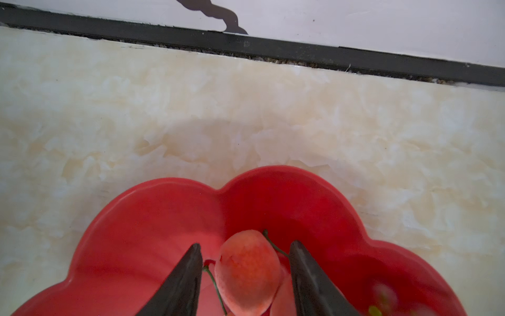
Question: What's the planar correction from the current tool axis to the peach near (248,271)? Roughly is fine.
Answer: right 2 millimeters, down 17 millimeters

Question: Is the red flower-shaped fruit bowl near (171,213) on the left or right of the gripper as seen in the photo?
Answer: left

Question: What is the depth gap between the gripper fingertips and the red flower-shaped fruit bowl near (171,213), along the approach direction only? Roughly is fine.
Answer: 16 millimeters

